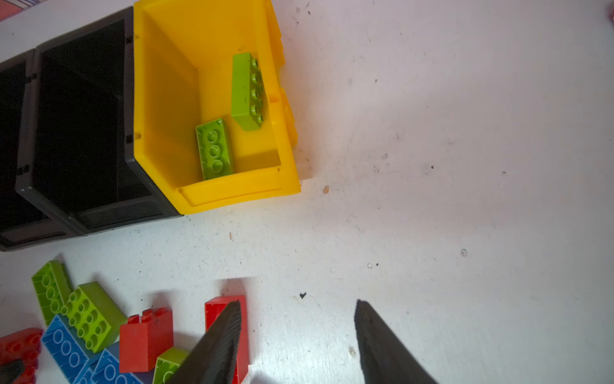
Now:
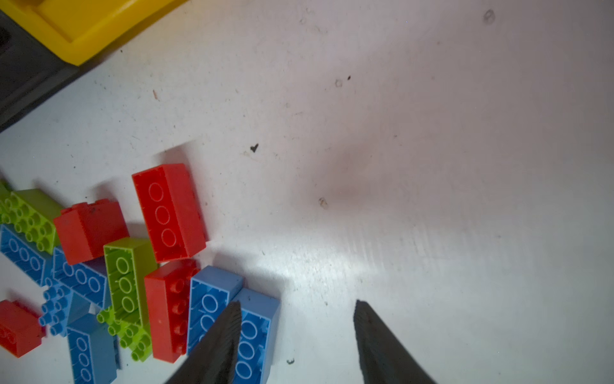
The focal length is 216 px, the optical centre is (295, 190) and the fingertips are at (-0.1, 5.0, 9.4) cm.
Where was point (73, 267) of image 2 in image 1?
[117, 372]
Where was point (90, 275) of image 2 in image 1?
[130, 381]
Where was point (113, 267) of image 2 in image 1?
[158, 380]
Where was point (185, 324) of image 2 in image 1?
out of view
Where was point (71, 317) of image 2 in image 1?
out of view
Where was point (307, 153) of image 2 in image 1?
[343, 309]
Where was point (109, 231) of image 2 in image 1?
[162, 342]
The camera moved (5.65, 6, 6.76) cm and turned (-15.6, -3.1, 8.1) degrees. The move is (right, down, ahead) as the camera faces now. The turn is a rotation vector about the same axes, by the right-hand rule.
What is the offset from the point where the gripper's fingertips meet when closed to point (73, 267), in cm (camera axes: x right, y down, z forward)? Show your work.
Same point in image 1: (117, 372)
Lens distortion: small
Without the rotation = (117, 372) rotated by (15.6, 3.1, -8.1) degrees = (181, 301)
Disparity in x = 181 − 73 = 108 px
Pixels from centre = 181 − 295 = -114 px
Depth = (focal length × move right − pixels from centre × move ahead) ÷ disparity = (216 × 5.65 − (-114) × 6.76) ÷ 108 = (1220.4 − (-770.64)) ÷ 108 = 1991.04 ÷ 108 = 18.4 cm
Right of the camera ≈ -18.9 cm
Down from the camera ≈ 6.2 cm
From the fingertips = (right, down, depth) − fingertips = (-18.9, 6.2, 18.4) − (-0.1, 5.0, 9.4) = (-18.8, 1.2, 9.0) cm
Between the fingers? no
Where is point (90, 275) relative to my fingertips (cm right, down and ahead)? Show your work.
Same point in image 1: (130, 381)
Lens distortion: small
Without the rotation = (130, 381) rotated by (15.6, 3.1, -8.1) degrees = (193, 306)
Disparity in x = 193 − 90 = 103 px
Pixels from centre = 193 − 295 = -102 px
Depth = (focal length × move right − pixels from centre × move ahead) ÷ disparity = (216 × 5.65 − (-102) × 6.76) ÷ 103 = (1220.4 − (-689.52)) ÷ 103 = 1909.92 ÷ 103 = 18.5 cm
Right of the camera ≈ -17.6 cm
Down from the camera ≈ 6.8 cm
From the fingertips = (right, down, depth) − fingertips = (-17.6, 6.8, 18.5) − (-0.1, 5.0, 9.4) = (-17.5, 1.8, 9.1) cm
Between the fingers? no
